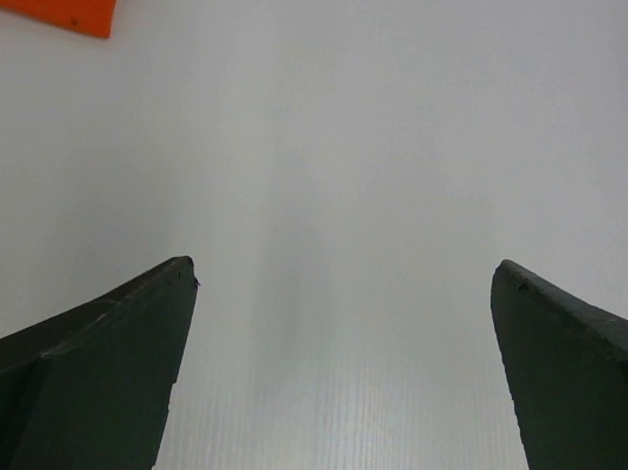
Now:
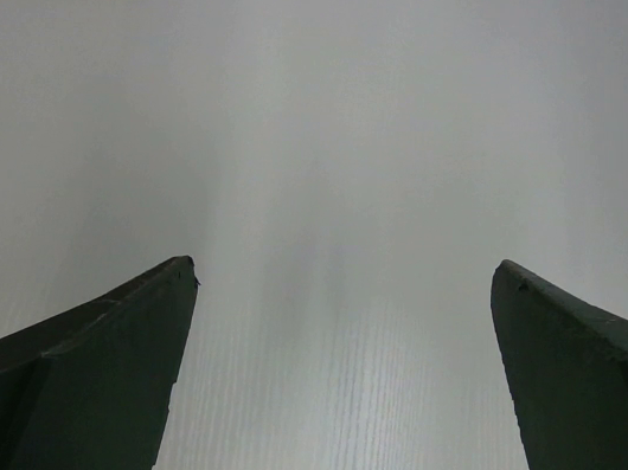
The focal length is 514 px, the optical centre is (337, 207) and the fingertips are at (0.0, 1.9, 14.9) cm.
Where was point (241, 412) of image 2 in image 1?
[236, 425]
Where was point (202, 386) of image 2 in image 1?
[198, 400]
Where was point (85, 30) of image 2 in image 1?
[82, 82]
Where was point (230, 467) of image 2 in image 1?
out of view
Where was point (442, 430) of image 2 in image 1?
[427, 437]
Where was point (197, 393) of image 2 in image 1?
[194, 408]
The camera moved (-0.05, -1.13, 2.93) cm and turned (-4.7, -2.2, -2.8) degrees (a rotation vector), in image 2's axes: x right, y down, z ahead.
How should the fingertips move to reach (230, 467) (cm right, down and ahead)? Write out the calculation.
In image 1: out of view, so can't triangulate
Estimated depth ~ 26.5 cm
Right of the camera = (x - centre x) * depth / focal length = (230 - 337) * 26.5 / 514 = -5.5 cm
Down from the camera = (y - centre y) * depth / focal length = (467 - 207) * 26.5 / 514 = 13.4 cm
From the fingertips = (right, down, depth) - fingertips = (-5.5, 13.4, 26.5) - (0.0, 1.9, 14.9) = (-5.5, 11.5, 11.6) cm
Between the fingers? no
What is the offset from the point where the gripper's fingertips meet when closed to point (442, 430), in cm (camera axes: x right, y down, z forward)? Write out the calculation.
In image 1: (427, 437)
Lens distortion: small
With the camera's turn undone = (427, 437) rotated by (4.7, 2.2, 2.8) degrees = (434, 394)
Disparity in y = 394 - 430 = -36 px
Pixels from centre = 394 - 207 = 187 px
Depth = (focal length * move down - pixels from centre * move ahead) / disparity = (514 * (-1.13) - 187 * 2.93) / (-36) = (-580.82 - 547.91) / (-36) = -1128.73 / (-36) = 31.4 cm
Right of the camera ~ 6.4 cm
Down from the camera ~ 13.8 cm
From the fingertips = (right, down, depth) - fingertips = (6.4, 13.8, 31.4) - (0.0, 1.9, 14.9) = (6.4, 11.9, 16.5) cm
Between the fingers? no
